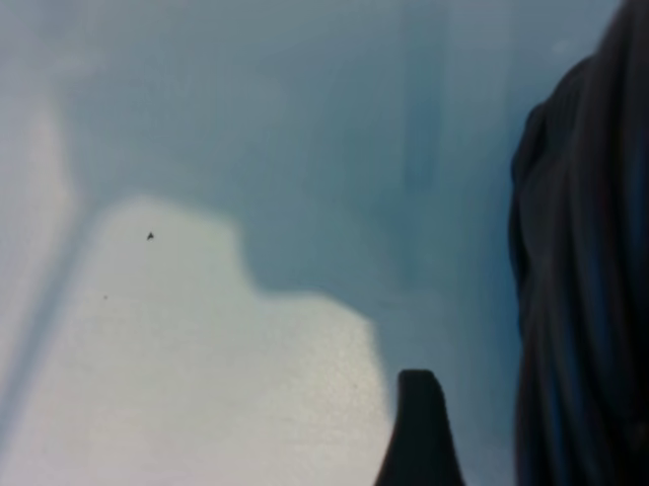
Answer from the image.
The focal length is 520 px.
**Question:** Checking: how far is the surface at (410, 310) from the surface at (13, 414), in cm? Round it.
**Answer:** roughly 12 cm

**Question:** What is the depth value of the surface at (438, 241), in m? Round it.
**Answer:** Depth: 0.14 m.

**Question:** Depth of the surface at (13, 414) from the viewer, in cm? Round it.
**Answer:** Approximately 15 cm.

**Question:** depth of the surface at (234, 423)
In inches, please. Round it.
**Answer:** Its depth is about 6 in.

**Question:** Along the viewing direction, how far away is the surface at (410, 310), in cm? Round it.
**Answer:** Looks like 15 cm.

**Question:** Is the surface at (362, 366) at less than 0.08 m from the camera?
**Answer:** no

